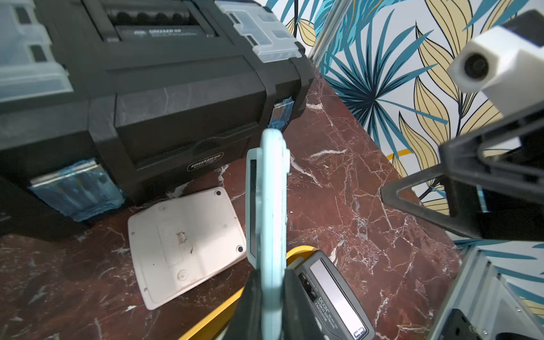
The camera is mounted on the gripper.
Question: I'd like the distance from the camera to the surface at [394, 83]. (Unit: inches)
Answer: Relative to the camera, the surface at [394, 83] sits at a depth of 21.7 in.

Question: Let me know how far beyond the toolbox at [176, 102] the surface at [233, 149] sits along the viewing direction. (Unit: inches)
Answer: From the viewpoint, the surface at [233, 149] is farther than the toolbox at [176, 102] by approximately 5.4 in.

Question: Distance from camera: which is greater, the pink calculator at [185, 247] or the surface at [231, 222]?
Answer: Comparing the surface at [231, 222] and the pink calculator at [185, 247], the more distant object is the surface at [231, 222].

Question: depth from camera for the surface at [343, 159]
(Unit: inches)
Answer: The range from the camera to the surface at [343, 159] is 19.4 in.

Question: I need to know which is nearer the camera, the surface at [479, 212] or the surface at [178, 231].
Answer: Out of the surface at [479, 212] and the surface at [178, 231], closest to the camera is the surface at [479, 212].

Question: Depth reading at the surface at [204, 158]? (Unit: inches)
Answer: Seen from the camera, the surface at [204, 158] lies at a depth of 11.3 in.

